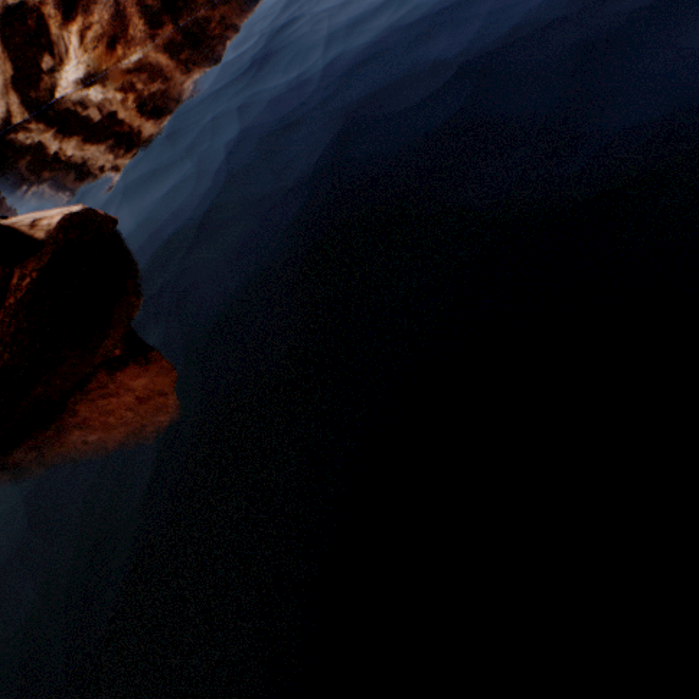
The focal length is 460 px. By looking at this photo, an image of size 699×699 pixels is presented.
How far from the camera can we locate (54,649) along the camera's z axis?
932 cm

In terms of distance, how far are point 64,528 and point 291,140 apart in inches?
584

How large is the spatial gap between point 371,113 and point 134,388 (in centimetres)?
1212

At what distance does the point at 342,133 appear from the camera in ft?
54.2

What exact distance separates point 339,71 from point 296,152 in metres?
5.01

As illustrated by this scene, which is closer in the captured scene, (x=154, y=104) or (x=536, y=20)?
(x=536, y=20)

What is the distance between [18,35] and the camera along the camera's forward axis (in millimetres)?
36965

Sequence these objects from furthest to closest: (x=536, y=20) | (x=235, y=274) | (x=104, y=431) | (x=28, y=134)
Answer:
(x=28, y=134) → (x=536, y=20) → (x=235, y=274) → (x=104, y=431)

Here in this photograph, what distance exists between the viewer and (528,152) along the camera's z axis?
1213cm

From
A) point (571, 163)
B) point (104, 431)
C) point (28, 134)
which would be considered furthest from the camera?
point (28, 134)

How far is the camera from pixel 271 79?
72.2 feet

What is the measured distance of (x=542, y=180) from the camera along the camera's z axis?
11.3 meters

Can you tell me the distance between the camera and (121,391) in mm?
13343

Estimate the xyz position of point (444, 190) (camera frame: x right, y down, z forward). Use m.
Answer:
(2.51, -4.19, 12.57)

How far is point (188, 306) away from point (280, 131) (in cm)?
867

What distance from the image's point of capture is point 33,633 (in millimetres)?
9741

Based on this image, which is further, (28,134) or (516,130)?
(28,134)

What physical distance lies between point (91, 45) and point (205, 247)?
107 feet

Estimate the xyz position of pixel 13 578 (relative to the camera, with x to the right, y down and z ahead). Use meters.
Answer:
(-8.25, 5.64, 10.88)

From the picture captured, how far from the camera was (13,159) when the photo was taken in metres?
33.9

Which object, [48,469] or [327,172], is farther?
[327,172]

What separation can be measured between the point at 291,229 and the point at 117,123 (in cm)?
2098

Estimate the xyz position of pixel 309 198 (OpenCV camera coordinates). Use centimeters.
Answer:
(-132, -482, 1503)
